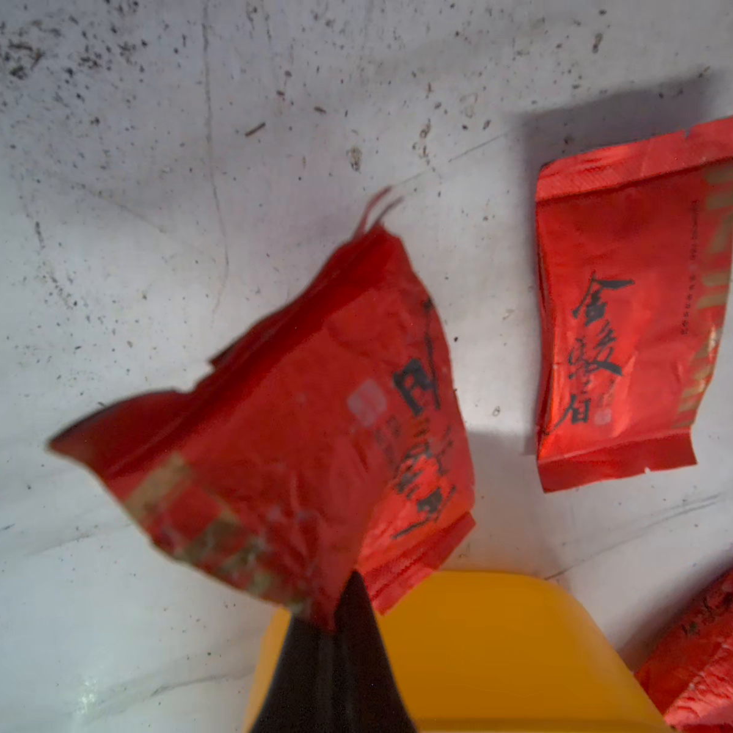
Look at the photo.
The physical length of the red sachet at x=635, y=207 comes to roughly 105 mm.
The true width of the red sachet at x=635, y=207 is 54 mm.
